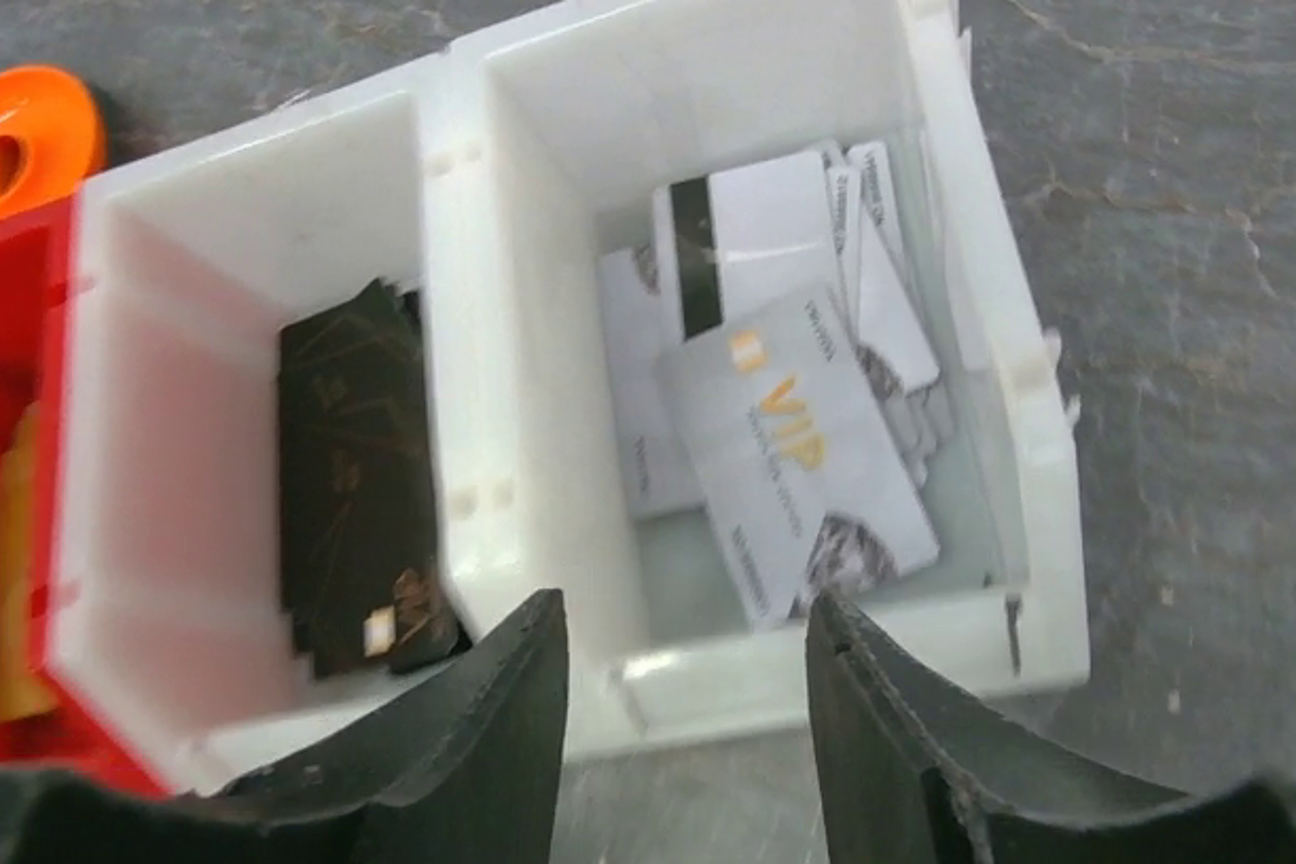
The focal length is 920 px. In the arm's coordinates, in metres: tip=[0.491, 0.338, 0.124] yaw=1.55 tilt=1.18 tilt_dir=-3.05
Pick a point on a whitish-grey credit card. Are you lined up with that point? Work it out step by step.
Whitish-grey credit card: at (822, 526)
Where the gripper would land if lowered vertically: (759, 651)
Gap right in the picture: about 0.012 m
Gap up in the picture: about 0.037 m
Picture right, in the arm's axes = (cos(yaw), sin(yaw)) = (cos(1.55), sin(1.55)) = (0.021, 1.000)
Picture up, in the arm's axes = (-sin(yaw), cos(yaw)) = (-1.000, 0.021)
Move = gap right * picture right + gap up * picture up = 0.012 * (0.021, 1.000) + 0.037 * (-1.000, 0.021) = (-0.037, 0.013) m
Target = tip + move = (0.491, 0.338) + (-0.037, 0.013) = (0.454, 0.351) m
Length of the move = sqrt((-0.037)^2 + 0.013^2) = 0.039 m
Lined up (within 0.02 m)? 0.039 >= 0.02, so no
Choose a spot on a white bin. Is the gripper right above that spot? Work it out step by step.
White bin: at (492, 155)
Where the gripper would land if lowered vertically: (759, 651)
Gap right in the picture: about -0.057 m
Gap up in the picture: about 0.117 m
Picture right, in the arm's axes = (cos(yaw), sin(yaw)) = (cos(1.55), sin(1.55)) = (0.021, 1.000)
Picture up, in the arm's axes = (-sin(yaw), cos(yaw)) = (-1.000, 0.021)
Move = gap right * picture right + gap up * picture up = -0.057 * (0.021, 1.000) + 0.117 * (-1.000, 0.021) = (-0.118, -0.055) m
Target = tip + move = (0.491, 0.338) + (-0.118, -0.055) = (0.373, 0.283) m
Length of the move = sqrt((-0.118)^2 + (-0.055)^2) = 0.130 m
Lined up (within 0.02 m)? 0.130 >= 0.02, so no
